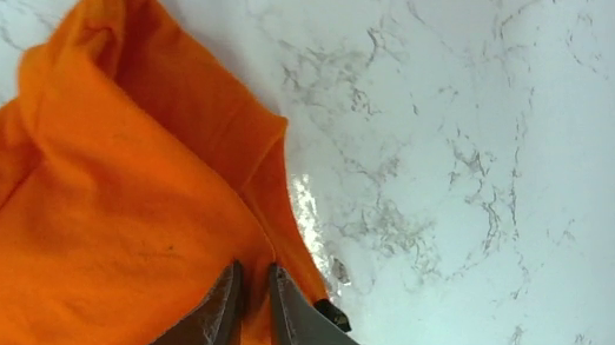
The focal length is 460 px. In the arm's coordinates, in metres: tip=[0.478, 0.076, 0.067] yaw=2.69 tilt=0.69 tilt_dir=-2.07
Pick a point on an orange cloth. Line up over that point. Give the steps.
Orange cloth: at (130, 176)
Spot straight below the gripper: (253, 268)
Gap right in the image ≈ -0.043 m
Gap up in the image ≈ 0.030 m
Image right, in the arm's axes = (cos(yaw), sin(yaw)) = (cos(2.69), sin(2.69)) = (-0.900, 0.436)
Image up, in the arm's axes = (-sin(yaw), cos(yaw)) = (-0.436, -0.900)
Move = gap right × image right + gap up × image up = -0.043 × (-0.900, 0.436) + 0.030 × (-0.436, -0.900) = (0.026, -0.046) m
New position = tip + move = (0.478, 0.076) + (0.026, -0.046) = (0.504, 0.030) m
Length of the move = √(0.026² + (-0.046)²) = 0.053 m
Lined up before the move (within 0.02 m)? 0.053 ≥ 0.02, so no
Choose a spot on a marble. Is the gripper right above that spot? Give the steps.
Marble: at (453, 79)
Spot straight below the gripper: (253, 268)
Gap right in the image ≈ 0.083 m
Gap up in the image ≈ 0.067 m
Image right, in the arm's axes = (cos(yaw), sin(yaw)) = (cos(2.69), sin(2.69)) = (-0.900, 0.436)
Image up, in the arm's axes = (-sin(yaw), cos(yaw)) = (-0.436, -0.900)
Move = gap right × image right + gap up × image up = 0.083 × (-0.900, 0.436) + 0.067 × (-0.436, -0.900) = (-0.104, -0.024) m
New position = tip + move = (0.478, 0.076) + (-0.104, -0.024) = (0.374, 0.052) m
Length of the move = √((-0.104)² + (-0.024)²) = 0.107 m
Lined up (within 0.02 m)? 0.107 ≥ 0.02, so no
